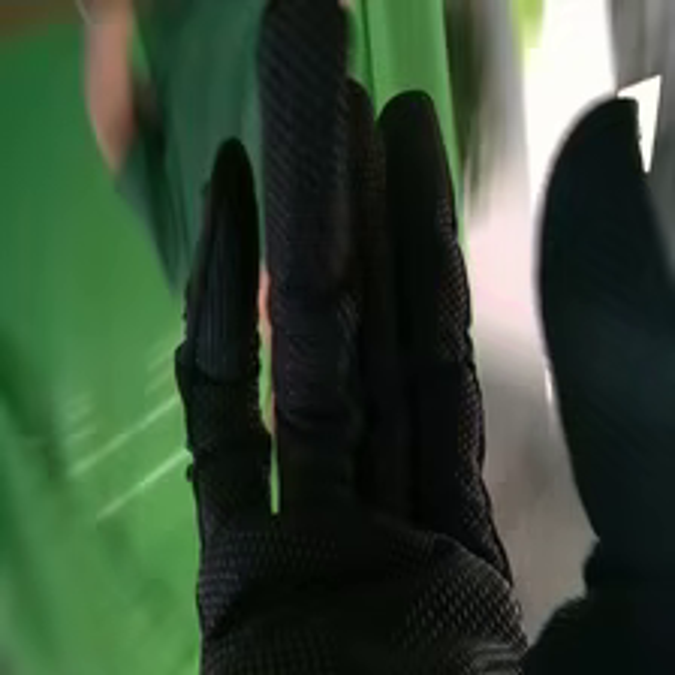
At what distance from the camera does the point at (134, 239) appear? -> Its depth is about 45.0in.
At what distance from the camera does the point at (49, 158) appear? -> Its depth is about 40.0in.
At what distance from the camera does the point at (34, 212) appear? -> Its depth is about 39.9in.
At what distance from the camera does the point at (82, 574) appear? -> Its depth is about 45.5in.
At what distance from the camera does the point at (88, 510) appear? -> Its depth is about 45.3in.
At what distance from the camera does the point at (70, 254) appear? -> Its depth is about 41.9in.
